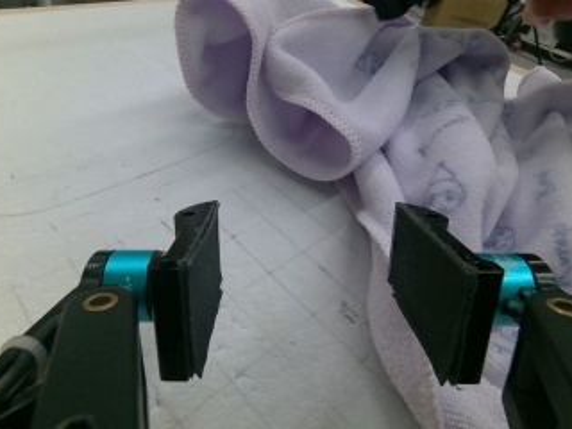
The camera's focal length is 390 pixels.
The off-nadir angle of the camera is 48 deg.
